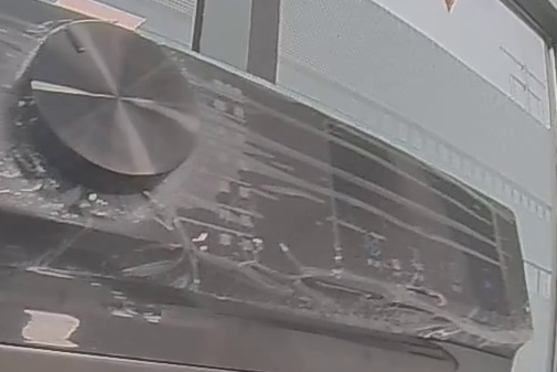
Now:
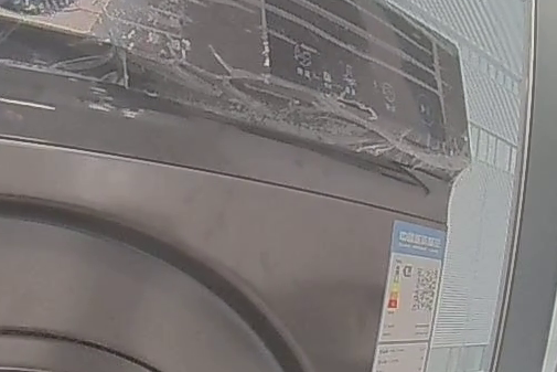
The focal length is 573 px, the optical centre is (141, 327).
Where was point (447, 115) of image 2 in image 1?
[509, 287]
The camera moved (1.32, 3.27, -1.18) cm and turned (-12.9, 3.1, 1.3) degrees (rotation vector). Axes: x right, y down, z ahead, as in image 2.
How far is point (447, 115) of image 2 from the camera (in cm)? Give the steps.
In image 1: (509, 287)
Lens distortion: too large to triangulate
Depth ≈ 31.2 cm
